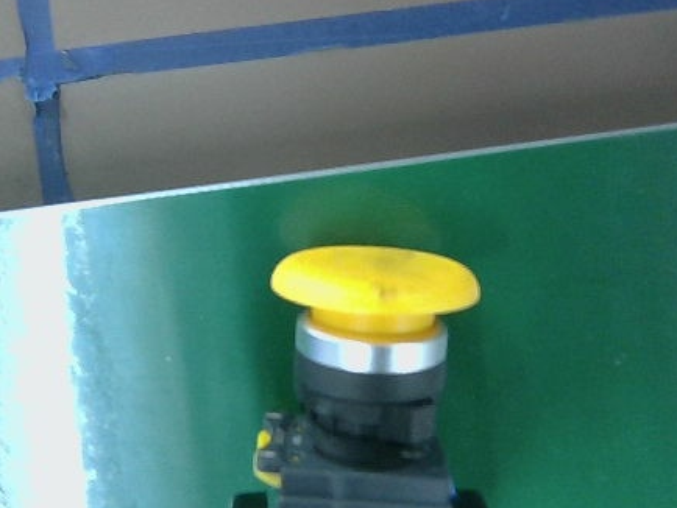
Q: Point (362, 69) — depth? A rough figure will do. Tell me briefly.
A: Point (362, 69) sits 23 cm from the camera.
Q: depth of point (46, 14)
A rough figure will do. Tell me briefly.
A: Relative to the camera, point (46, 14) sits at a depth of 22 cm.
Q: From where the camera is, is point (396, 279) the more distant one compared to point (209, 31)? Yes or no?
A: No
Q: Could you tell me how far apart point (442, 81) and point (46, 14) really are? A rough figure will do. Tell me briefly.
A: Straight-line distance, point (442, 81) to point (46, 14): 12 cm.
